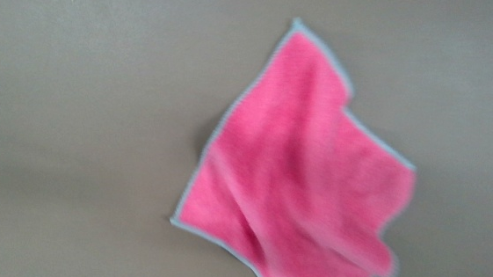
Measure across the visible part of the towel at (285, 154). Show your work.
True size ~ 20.1 cm
Edges: (225, 114), (388, 223)
Size in the image = sqrt((388 - 225)**2 + (223 - 114)**2) = 196 px
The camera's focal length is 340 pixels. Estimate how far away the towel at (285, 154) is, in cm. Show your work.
Distance from the camera = focal length * true size / size in the image = 340 * 20.1 / 196 = 34.9 cm
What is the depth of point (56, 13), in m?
0.298
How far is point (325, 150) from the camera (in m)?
0.325
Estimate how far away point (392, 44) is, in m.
0.302
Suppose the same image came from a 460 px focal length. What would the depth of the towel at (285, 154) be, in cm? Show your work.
Distance from the camera = focal length * true size / size in the image = 460 * 20.1 / 196 = 47.2 cm
